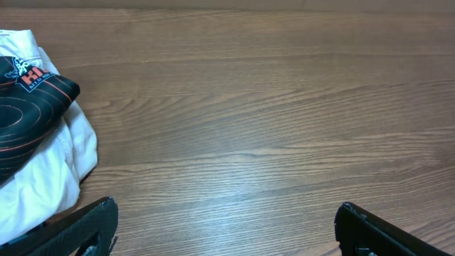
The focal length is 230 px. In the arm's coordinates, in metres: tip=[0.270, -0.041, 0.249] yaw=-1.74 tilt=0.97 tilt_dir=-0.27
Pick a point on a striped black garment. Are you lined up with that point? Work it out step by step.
Striped black garment: at (38, 93)
Going straight down, the gripper lands at: (200, 242)
Gap right in the picture ≈ -0.210 m
Gap up in the picture ≈ 0.154 m
Picture right, in the arm's axes = (cos(yaw), sin(yaw)) = (cos(-1.74), sin(-1.74)) = (-0.168, -0.986)
Picture up, in the arm's axes = (-sin(yaw), cos(yaw)) = (0.986, -0.168)
Move = gap right × picture right + gap up × picture up = -0.210 × (-0.168, -0.986) + 0.154 × (0.986, -0.168) = (0.187, 0.181) m
Target = tip + move = (0.270, -0.041) + (0.187, 0.181) = (0.457, 0.140) m
Length of the move = √(0.187² + 0.181²) = 0.260 m
Lined up (within 0.02 m)? 0.260 ≥ 0.02, so no
